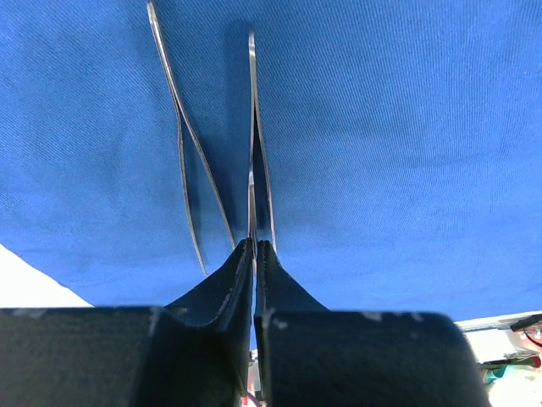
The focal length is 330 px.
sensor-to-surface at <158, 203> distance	131 mm.
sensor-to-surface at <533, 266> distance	255 mm.
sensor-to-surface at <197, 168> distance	120 mm.
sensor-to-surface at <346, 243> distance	180 mm.
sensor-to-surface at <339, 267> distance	204 mm.
